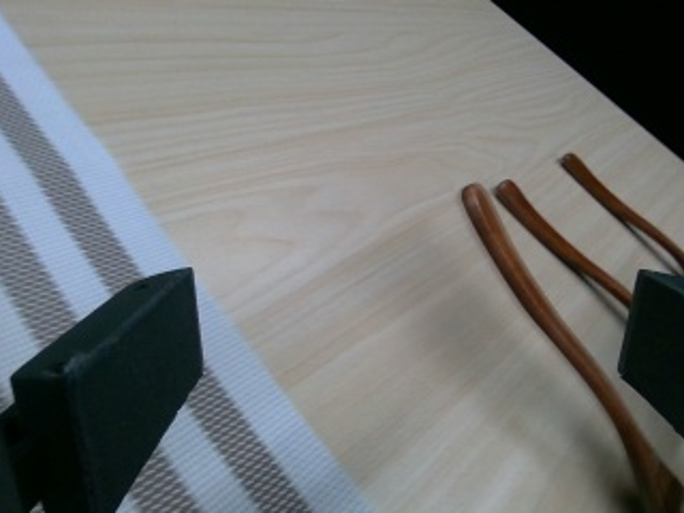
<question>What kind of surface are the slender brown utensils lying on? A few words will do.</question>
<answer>A light wood-grain tabletop</answer>
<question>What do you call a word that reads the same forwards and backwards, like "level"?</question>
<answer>A palindrome</answer>
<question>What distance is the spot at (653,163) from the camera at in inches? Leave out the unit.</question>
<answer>16.1</answer>
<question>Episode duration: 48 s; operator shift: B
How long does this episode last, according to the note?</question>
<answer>The episode lasts 48 seconds.</answer>
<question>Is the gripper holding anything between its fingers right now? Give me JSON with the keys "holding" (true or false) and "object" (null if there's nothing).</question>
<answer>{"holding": false, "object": null}</answer>
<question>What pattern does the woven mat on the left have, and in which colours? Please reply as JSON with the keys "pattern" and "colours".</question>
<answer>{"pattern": "stripes", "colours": ["white", "grey-brown"]}</answer>
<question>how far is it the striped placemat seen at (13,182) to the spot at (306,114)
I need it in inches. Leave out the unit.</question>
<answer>5.4</answer>
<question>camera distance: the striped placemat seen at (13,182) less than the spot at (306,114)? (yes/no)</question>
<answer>Yes</answer>
